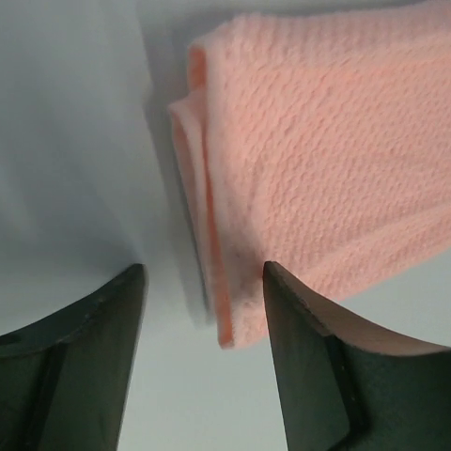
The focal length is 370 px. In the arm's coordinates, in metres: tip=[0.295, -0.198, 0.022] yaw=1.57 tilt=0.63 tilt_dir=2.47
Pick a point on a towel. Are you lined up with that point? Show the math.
Towel: pixel (338, 135)
Where the gripper would land if lowered straight down: (186, 258)
Error right in the image ≈ 0.064 m
Error up in the image ≈ 0.049 m
Image right, in the arm's axes = (cos(yaw), sin(yaw)) = (cos(1.57), sin(1.57)) = (0.001, 1.000)
Image up, in the arm's axes = (-sin(yaw), cos(yaw)) = (-1.000, 0.001)
Move = error right × image right + error up × image up = 0.064 × (0.001, 1.000) + 0.049 × (-1.000, 0.001) = (-0.049, 0.064) m
Goal = tip + move = (0.295, -0.198) + (-0.049, 0.064) = (0.246, -0.134) m
Length of the move = √((-0.049)² + 0.064²) = 0.081 m
Lined up (within 0.02 m)? 0.081 ≥ 0.02, so no
